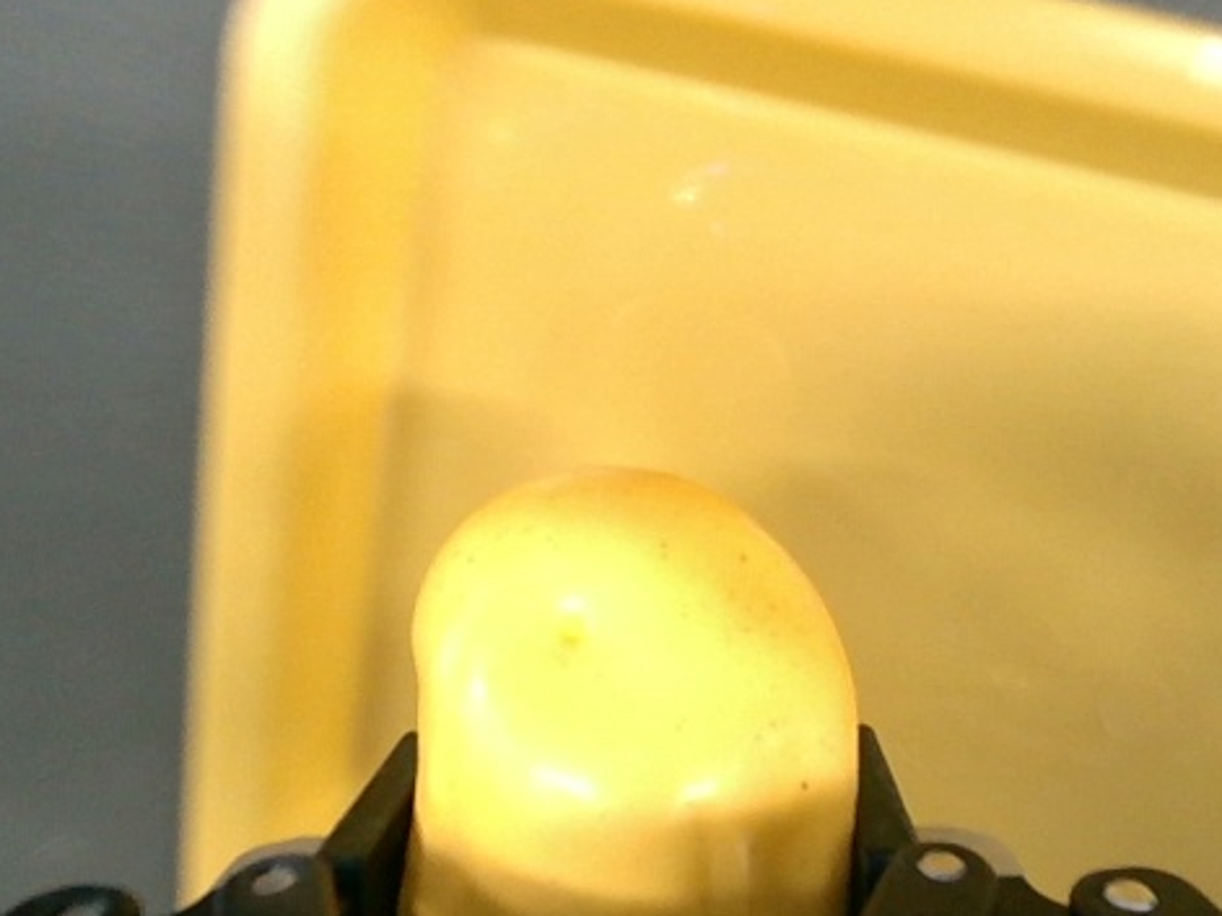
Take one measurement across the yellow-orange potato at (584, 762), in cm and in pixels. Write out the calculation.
Real size ≈ 5.6 cm
Edges: (417, 754), (855, 775)
Apparent size = sqrt((855 - 417)^2 + (775 - 754)^2) = 439 px
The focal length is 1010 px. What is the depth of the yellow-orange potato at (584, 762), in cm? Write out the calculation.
Depth = focal length * real size / apparent size = 1010 * 5.6 / 439 = 12.9 cm
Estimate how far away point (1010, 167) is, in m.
0.187
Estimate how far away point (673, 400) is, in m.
0.203
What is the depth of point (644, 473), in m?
0.143
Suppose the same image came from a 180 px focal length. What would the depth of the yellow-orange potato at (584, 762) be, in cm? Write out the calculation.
Depth = focal length * real size / apparent size = 180 * 5.6 / 439 = 2.3 cm
